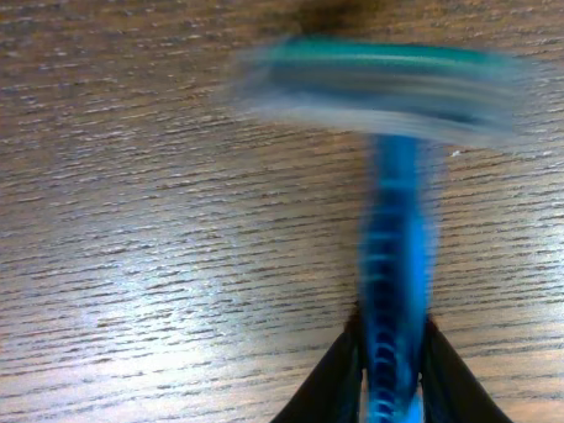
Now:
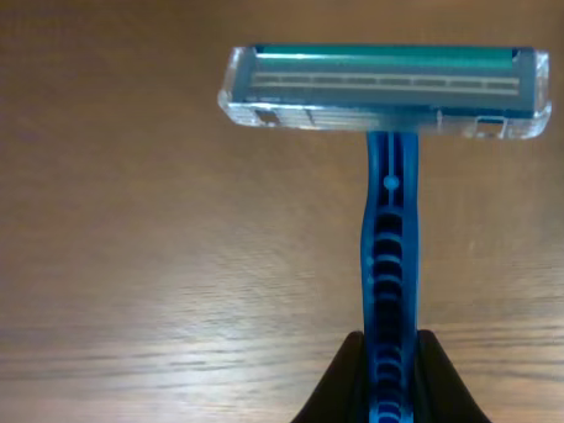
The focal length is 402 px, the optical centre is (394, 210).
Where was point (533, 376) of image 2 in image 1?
out of view
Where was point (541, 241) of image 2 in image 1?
out of view
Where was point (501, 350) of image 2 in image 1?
[515, 361]
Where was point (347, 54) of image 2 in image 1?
moved
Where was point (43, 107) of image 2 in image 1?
out of view
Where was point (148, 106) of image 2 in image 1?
out of view
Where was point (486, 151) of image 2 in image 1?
out of view
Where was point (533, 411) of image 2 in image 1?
out of view
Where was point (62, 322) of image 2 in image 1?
out of view
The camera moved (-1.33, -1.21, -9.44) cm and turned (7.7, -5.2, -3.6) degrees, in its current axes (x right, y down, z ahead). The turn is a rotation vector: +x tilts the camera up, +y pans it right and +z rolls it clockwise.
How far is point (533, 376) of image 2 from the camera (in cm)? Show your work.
Same point in image 1: out of view, so can't triangulate
Estimated depth ≈ 18.8 cm
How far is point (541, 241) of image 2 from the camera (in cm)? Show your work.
Same point in image 1: out of view, so can't triangulate
Estimated depth ≈ 16.7 cm
